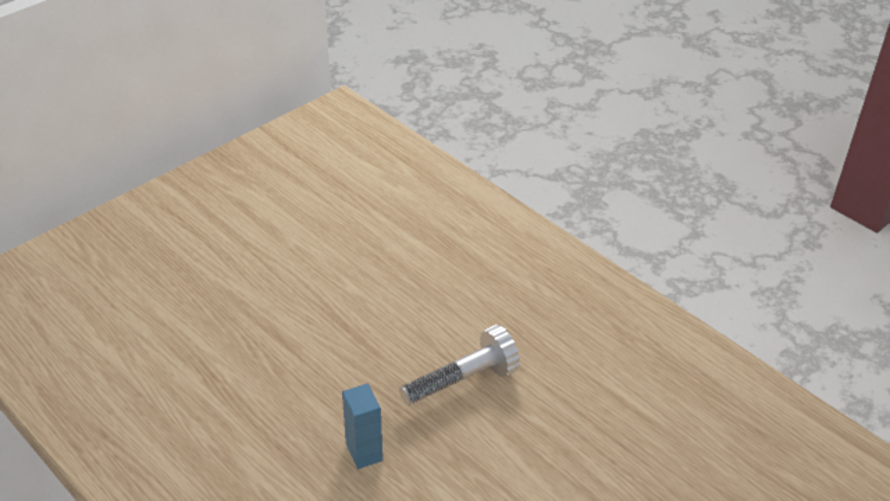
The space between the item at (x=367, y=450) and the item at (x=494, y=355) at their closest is 4.0 cm.
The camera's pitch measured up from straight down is 47 deg.
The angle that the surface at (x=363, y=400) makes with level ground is 0 deg.
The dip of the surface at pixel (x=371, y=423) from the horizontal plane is 90 deg.
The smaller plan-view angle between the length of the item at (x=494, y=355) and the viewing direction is 57 deg.
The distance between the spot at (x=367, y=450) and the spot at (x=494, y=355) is 15.4 cm.
